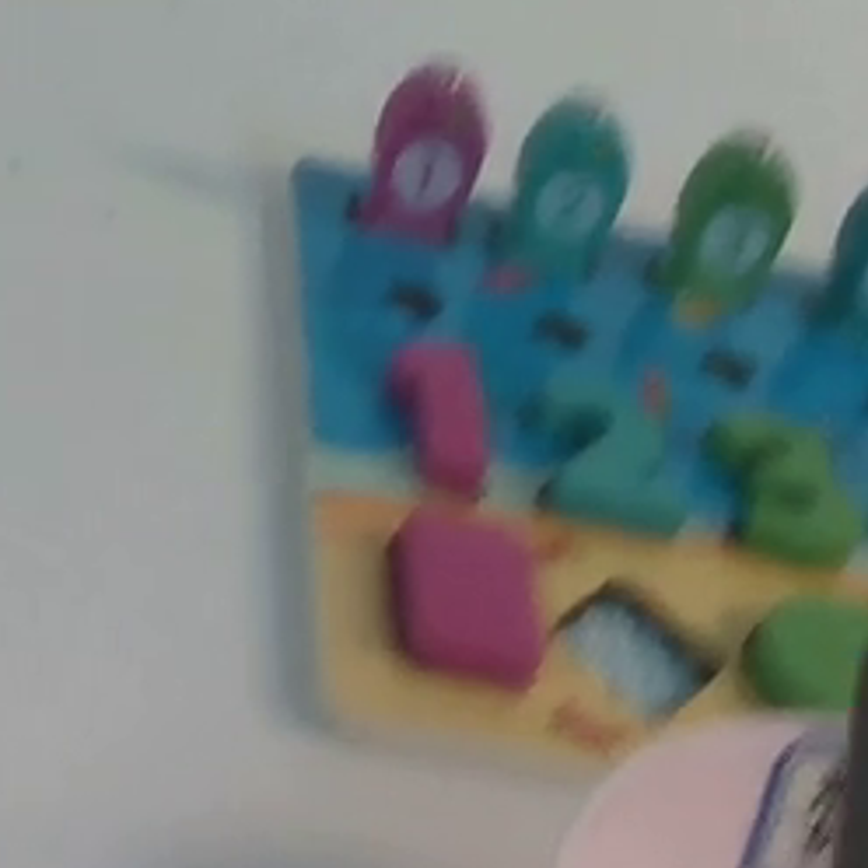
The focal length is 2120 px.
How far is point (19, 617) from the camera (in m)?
0.34
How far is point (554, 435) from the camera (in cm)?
42.4
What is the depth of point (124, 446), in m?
0.39
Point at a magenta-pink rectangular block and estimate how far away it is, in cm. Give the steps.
Pixel: (467, 621)
Edges: (393, 579), (537, 611)
Apparent size = sqrt((537 - 393)**2 + (611 - 579)**2) = 148 px
Actual size ~ 2.5 cm
Depth = focal length * actual size / apparent size = 2120 * 2.5 / 148 = 35.8 cm
